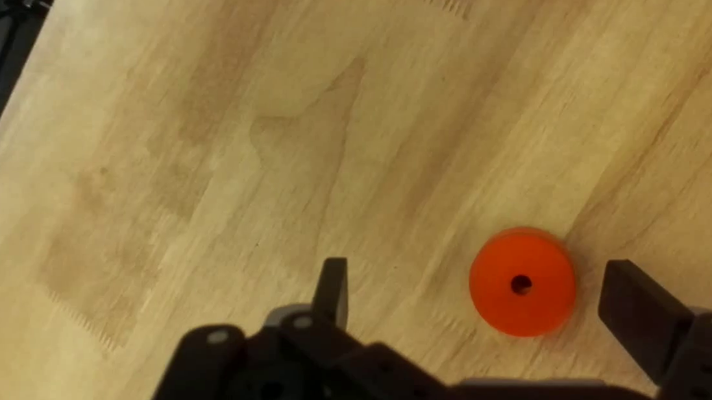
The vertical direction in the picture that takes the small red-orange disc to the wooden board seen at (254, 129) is up.
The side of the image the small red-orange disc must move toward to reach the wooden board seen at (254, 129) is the left.
